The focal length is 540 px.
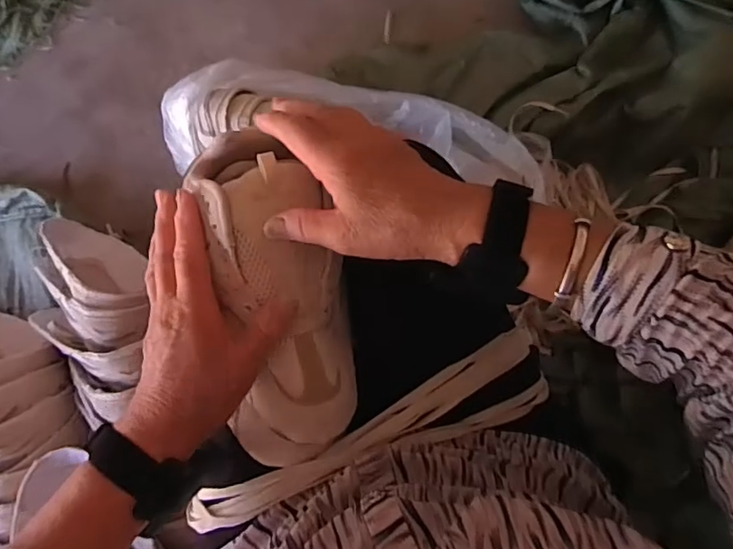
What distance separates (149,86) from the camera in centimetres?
89.2

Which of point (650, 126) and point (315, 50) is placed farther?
point (315, 50)

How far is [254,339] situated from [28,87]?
78.1 centimetres

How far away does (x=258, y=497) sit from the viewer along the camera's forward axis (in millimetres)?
389

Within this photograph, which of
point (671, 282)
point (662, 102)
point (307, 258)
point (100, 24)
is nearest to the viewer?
point (671, 282)

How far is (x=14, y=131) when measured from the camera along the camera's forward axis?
34.23 inches

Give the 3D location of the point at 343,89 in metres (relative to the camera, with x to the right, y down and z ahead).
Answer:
(-0.031, -0.256, 0.741)

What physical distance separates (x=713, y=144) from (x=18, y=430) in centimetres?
110.4

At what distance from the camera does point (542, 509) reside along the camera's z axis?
309mm

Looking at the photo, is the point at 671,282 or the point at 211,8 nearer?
the point at 671,282

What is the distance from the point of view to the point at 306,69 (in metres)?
0.933

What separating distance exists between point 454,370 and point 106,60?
81.0 centimetres

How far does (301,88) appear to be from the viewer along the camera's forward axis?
740mm

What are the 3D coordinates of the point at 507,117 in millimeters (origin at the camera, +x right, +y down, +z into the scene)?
(216, -241, 822)

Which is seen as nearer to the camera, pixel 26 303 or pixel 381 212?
pixel 381 212

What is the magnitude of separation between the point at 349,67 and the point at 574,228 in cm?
66.1

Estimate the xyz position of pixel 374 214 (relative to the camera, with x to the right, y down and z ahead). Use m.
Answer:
(0.005, -0.035, 0.311)

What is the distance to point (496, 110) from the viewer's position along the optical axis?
823 millimetres

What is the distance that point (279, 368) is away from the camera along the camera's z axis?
0.367 metres

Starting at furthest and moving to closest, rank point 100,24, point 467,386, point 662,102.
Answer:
point 100,24 → point 662,102 → point 467,386

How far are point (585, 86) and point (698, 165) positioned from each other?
238mm

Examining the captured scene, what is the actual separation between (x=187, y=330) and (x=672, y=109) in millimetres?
772

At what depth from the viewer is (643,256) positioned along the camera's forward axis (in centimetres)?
28.2
